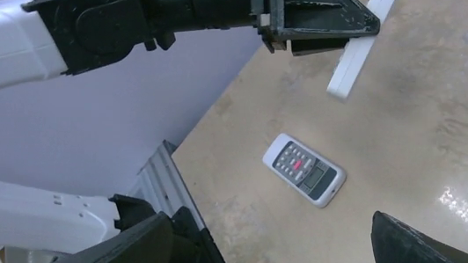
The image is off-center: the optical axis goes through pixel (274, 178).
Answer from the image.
### Relative to the point where the closed fingertips meet, find the position of the white remote control along the camera axes x right, y down, z forward. Give the answer in centimeters.
(4.8, -2.4, 28.7)

### Could you estimate how far the narrow white bar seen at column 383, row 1 is from the gripper's fingertips in each direction? Please give signed x, y, z in centimeters, where the axes are x right, y down, z forward.
(8.9, -16.0, 12.6)

